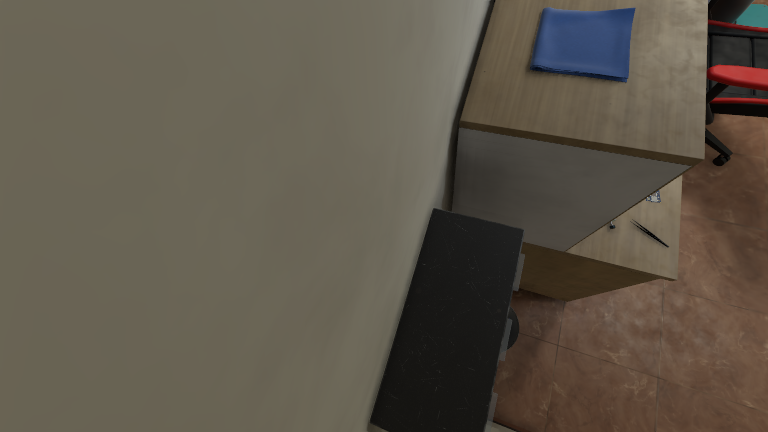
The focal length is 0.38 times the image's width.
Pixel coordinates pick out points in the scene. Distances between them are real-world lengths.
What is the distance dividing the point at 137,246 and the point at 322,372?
7.02 inches

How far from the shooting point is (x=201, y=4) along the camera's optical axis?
2.87 inches

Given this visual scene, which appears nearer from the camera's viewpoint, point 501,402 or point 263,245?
point 263,245

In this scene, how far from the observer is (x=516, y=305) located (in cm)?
161.0

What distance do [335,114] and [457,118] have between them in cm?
51.0

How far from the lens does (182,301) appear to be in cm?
8.9

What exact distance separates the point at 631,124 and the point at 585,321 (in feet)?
4.529

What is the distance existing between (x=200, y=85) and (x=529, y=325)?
5.839ft

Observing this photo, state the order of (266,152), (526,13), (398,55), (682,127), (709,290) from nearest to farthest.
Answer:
(266,152), (398,55), (682,127), (526,13), (709,290)

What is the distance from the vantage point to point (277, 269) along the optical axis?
0.131 meters

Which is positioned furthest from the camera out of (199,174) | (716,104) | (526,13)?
(716,104)

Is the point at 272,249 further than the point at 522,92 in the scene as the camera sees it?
No

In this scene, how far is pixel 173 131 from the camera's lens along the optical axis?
7.4cm

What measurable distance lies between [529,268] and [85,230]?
1.355 m

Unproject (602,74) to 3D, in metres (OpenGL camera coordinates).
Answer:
(0.362, 0.234, -0.515)

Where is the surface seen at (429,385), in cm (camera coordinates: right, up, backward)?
(6.8, -25.5, -46.8)

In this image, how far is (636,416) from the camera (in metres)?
1.372

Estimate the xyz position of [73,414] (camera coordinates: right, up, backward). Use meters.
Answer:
(-0.068, -0.044, -0.068)

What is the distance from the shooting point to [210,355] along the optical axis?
105 millimetres

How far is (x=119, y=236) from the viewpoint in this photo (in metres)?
0.068

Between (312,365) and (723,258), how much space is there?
85.39 inches

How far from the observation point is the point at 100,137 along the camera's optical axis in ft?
0.199

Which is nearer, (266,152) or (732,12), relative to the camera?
(266,152)
